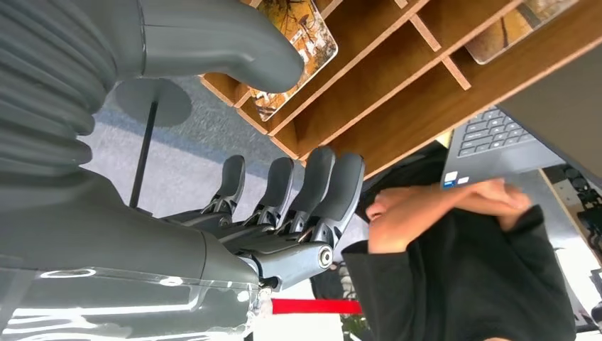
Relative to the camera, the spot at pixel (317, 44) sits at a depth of 12.1 centimeters.
